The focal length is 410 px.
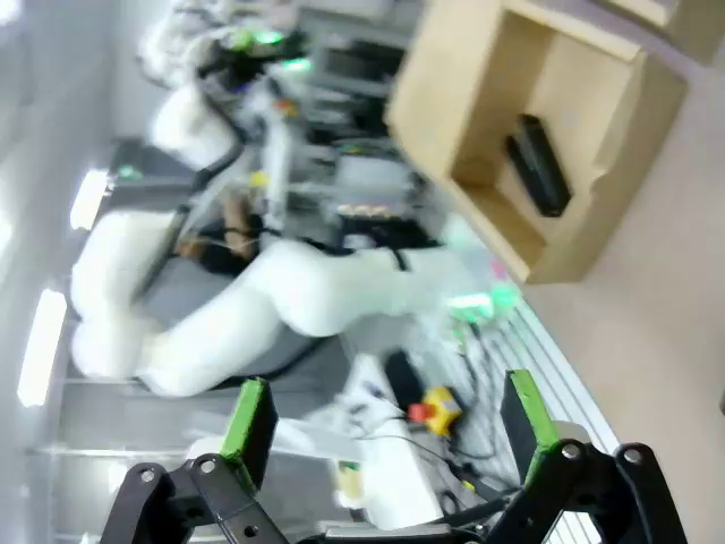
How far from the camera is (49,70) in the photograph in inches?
88.95

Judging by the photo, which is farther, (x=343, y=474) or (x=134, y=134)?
(x=134, y=134)

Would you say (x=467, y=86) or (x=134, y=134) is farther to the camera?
(x=134, y=134)

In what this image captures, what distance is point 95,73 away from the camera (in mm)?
3388

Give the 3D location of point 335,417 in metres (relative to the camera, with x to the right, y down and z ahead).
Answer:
(-0.080, 0.407, 1.177)

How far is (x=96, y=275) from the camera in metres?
0.572

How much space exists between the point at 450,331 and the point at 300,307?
30.6cm

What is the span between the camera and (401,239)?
2258 millimetres

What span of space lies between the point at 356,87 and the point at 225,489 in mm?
2143

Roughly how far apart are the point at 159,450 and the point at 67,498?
0.819 metres

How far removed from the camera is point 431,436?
34.96 inches

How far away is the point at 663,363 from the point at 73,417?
3.335m

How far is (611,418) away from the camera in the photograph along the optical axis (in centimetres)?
36.1

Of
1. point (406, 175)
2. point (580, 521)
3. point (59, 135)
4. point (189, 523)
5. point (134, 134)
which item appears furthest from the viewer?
point (134, 134)

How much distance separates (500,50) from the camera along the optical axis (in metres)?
0.383

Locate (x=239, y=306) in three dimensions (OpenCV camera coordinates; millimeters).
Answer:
(-190, 41, 618)

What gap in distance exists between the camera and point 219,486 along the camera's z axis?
88 mm

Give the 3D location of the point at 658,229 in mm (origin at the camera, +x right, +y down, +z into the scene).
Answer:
(270, -46, 309)

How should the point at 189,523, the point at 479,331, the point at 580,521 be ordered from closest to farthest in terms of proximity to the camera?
the point at 189,523
the point at 580,521
the point at 479,331

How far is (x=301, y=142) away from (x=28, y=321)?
2.393 metres

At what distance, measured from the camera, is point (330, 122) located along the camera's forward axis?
2.118 m

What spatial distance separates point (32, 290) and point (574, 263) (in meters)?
3.382

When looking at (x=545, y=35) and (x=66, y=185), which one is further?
(x=66, y=185)
